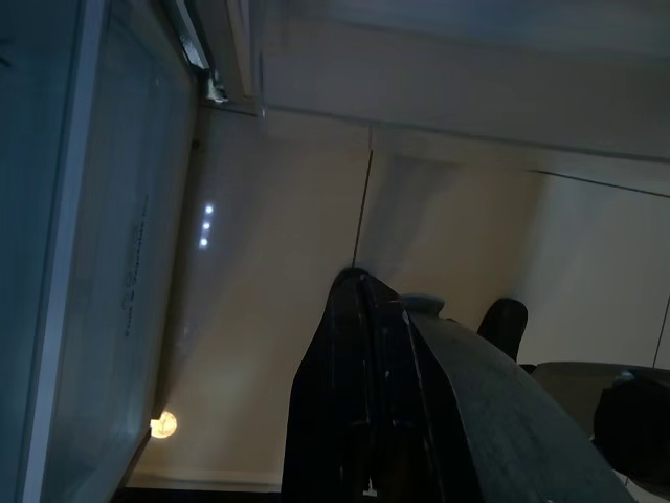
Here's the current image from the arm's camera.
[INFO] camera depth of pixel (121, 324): 445 mm.
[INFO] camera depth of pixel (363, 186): 649 mm.
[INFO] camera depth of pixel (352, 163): 643 mm.
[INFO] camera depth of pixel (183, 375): 640 mm.
